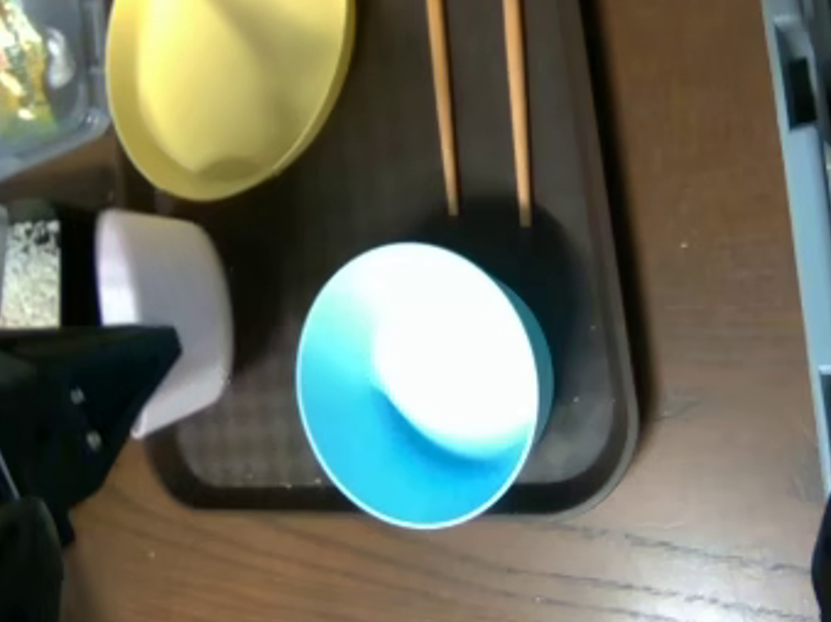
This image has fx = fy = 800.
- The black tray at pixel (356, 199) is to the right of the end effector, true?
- No
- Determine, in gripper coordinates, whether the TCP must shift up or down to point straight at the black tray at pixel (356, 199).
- Down
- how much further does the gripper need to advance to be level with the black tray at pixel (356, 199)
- 31.4 cm
